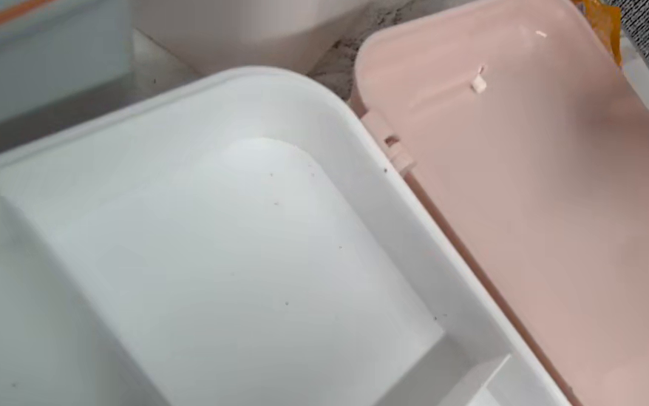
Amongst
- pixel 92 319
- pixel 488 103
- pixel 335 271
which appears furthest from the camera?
pixel 488 103

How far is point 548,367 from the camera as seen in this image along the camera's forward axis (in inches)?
6.01

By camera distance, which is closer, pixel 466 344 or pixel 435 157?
pixel 466 344

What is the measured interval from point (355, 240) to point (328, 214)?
1.2 centimetres

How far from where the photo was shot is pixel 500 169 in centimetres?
22.3

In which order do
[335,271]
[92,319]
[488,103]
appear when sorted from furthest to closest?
[488,103], [335,271], [92,319]

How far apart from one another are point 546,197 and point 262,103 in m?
0.137

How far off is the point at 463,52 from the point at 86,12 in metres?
0.147

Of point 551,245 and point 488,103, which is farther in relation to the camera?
point 488,103

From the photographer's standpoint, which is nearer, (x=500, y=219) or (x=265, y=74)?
(x=265, y=74)

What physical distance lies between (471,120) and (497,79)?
33 mm

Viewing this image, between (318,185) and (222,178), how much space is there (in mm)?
29

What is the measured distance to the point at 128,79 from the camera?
19.2 cm

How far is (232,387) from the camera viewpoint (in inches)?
5.87

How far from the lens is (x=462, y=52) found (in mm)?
235

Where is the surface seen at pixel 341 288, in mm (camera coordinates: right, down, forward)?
(6, 26, 167)

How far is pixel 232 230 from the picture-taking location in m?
0.166

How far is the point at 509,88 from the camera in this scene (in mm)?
247

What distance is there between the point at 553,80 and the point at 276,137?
0.170 metres

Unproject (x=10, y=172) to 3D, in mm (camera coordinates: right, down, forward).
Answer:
(-67, -5, 144)

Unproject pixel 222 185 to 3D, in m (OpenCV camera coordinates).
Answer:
(-0.028, -0.004, 0.169)

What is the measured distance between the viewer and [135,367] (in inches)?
5.64

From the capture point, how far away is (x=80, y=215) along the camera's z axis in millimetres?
158
